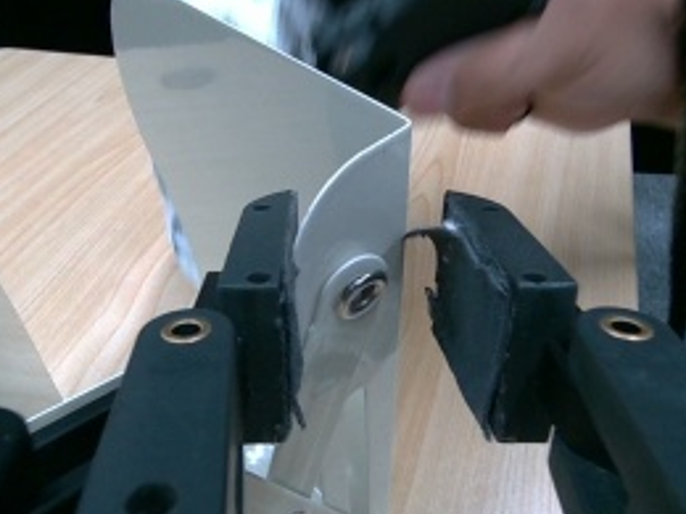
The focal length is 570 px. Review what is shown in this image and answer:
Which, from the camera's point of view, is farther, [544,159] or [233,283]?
[544,159]

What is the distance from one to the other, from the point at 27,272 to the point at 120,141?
0.140 meters

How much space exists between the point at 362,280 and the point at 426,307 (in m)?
0.182

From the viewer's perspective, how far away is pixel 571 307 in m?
0.080

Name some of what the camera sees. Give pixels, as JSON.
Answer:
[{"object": "stand", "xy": [236, 112]}]

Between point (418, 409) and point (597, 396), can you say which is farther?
point (418, 409)

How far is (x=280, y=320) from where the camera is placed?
81mm

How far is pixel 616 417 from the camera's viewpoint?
6.2 centimetres

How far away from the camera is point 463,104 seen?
18.2 centimetres

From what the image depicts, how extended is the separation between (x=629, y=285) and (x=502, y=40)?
0.546 ft

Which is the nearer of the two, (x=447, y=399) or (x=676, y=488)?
(x=676, y=488)

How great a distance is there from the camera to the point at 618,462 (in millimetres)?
61

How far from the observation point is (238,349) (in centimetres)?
7.8

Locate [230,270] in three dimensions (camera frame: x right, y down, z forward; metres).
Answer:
(-0.016, 0.002, 0.083)

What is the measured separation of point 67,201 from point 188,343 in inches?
13.47

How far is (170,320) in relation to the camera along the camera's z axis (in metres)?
0.076

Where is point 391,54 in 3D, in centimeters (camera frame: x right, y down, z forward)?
(1.5, -6.2, 17.3)

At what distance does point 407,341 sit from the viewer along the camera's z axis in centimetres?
27.1
